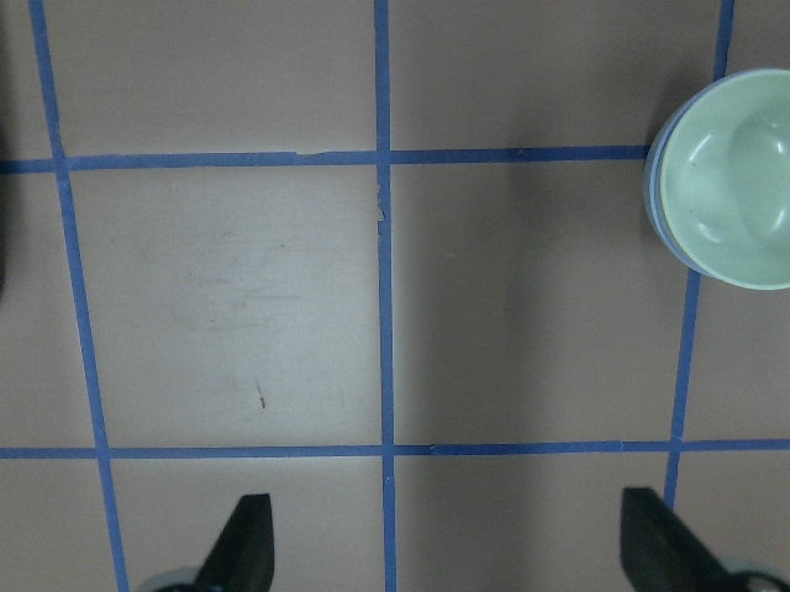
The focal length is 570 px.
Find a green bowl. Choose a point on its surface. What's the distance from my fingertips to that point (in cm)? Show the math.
Where the fingertips would meet: at (442, 503), depth ≈ 16.0 cm
Green bowl: at (722, 179), depth ≈ 41.2 cm
Ahead = object depth - fingertip depth = 41.2 - 16.0 = 25.2 cm
Right of the fingertips ≈ 22.1 cm
Down from the fingertips ≈ -14.3 cm
Distance = √(ahead² + right² + down²) = √(25.2² + 22.1² + (-14.3)²) = 36.4 cm
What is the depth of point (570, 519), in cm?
49.7
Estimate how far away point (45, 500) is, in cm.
49.7
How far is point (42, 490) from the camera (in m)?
0.495
